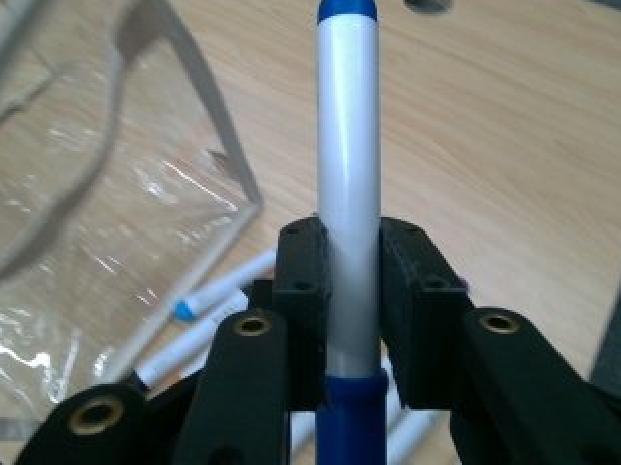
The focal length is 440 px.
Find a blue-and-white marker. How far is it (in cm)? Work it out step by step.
Position in the image: (349, 417)
Opposite edges: (323, 224), (378, 224)
Span in pixels = 378 - 323 = 55 px
Actual span ~ 1.3 cm
Distance = focal length * actual span / span in pixels = 440 * 1.3 / 55 = 10.4 cm
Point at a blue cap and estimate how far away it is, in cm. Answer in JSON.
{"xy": [351, 7], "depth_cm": 11.6}
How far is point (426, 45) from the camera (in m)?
0.417
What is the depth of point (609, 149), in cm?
35.9
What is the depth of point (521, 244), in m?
0.321
